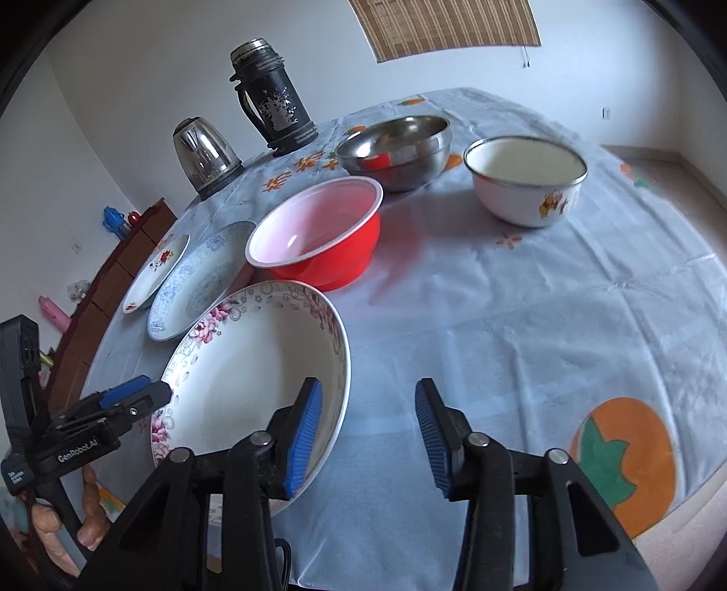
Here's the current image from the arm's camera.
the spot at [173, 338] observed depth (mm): 217
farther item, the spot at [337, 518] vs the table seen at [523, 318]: table seen at [523, 318]
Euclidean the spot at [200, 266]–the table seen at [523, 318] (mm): 371
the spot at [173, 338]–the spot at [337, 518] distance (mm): 212
